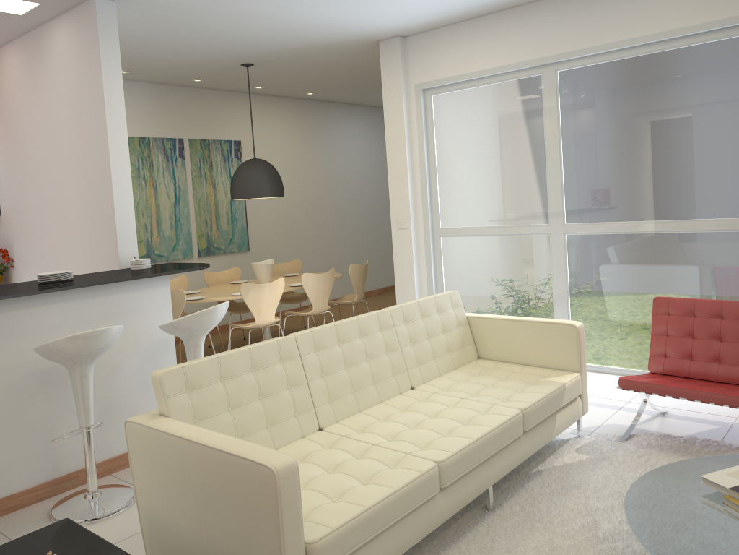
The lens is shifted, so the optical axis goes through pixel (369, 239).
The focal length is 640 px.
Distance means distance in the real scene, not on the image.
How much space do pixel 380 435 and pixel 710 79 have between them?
11.9ft

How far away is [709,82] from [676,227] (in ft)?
3.58

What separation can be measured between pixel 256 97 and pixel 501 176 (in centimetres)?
436

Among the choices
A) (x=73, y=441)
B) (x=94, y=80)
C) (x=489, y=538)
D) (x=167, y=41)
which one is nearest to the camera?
(x=489, y=538)

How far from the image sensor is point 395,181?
21.2 ft

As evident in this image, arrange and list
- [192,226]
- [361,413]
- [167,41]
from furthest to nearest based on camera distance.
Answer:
[192,226]
[167,41]
[361,413]

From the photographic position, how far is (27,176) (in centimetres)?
561

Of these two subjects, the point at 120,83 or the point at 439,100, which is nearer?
the point at 120,83

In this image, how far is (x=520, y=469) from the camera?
3.63 metres

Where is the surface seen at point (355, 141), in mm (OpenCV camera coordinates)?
(-231, -1614, 10491)

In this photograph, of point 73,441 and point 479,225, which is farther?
point 479,225

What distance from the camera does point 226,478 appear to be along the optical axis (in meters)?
2.26

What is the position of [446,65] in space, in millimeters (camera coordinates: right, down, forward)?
(731, -1657, 6080)

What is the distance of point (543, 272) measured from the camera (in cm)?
569

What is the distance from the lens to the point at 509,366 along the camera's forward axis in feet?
13.7

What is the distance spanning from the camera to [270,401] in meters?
3.07

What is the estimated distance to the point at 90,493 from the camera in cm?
353

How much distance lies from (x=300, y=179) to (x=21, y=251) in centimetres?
440

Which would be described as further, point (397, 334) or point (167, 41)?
point (167, 41)

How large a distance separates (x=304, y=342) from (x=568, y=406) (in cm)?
167

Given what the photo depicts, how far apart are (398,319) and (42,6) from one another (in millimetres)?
3538

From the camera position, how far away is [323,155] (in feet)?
32.5

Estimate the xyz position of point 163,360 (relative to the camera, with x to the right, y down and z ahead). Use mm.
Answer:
(-1383, 813, 4288)
